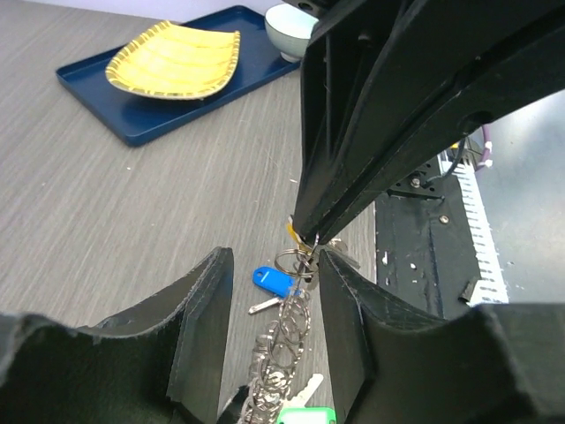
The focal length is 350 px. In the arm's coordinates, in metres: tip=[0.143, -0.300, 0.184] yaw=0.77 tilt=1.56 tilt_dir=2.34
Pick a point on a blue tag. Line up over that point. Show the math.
Blue tag: pixel (269, 278)
Spot straight below the gripper: (270, 367)
Error right in the image ≈ -0.001 m
Error up in the image ≈ 0.076 m
Image right, in the arm's axes = (cos(yaw), sin(yaw)) = (cos(0.77), sin(0.77)) = (0.718, 0.696)
Image up, in the arm's axes = (-sin(yaw), cos(yaw)) = (-0.696, 0.718)
Move = error right · image right + error up · image up = -0.001 · (0.718, 0.696) + 0.076 · (-0.696, 0.718) = (-0.054, 0.054) m
Target = tip + move = (0.143, -0.300) + (-0.054, 0.054) = (0.089, -0.246) m
Distance to move = √((-0.054)² + 0.054²) = 0.076 m
Lined up already (within 0.02 m)? 0.076 ≥ 0.02, so no
